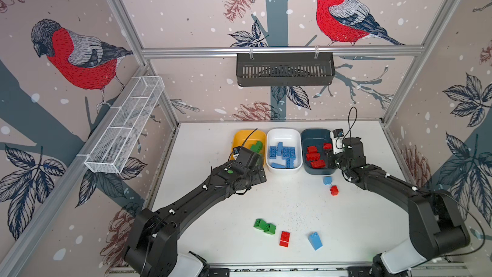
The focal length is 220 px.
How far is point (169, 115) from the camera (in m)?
1.207
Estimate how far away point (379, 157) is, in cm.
107.2
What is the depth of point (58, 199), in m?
0.555
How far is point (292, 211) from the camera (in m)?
0.907
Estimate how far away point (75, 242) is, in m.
0.646
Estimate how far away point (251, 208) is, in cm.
89.7
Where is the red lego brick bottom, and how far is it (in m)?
(284, 241), 0.823 m
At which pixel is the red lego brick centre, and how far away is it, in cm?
(318, 164), 102.8 cm
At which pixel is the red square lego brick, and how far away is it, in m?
(311, 149), 1.076 m
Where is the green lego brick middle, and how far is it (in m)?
(259, 224), 0.850 m
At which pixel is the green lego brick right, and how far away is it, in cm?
(270, 228), 83.7 cm
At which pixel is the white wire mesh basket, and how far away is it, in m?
(107, 155), 0.708 m
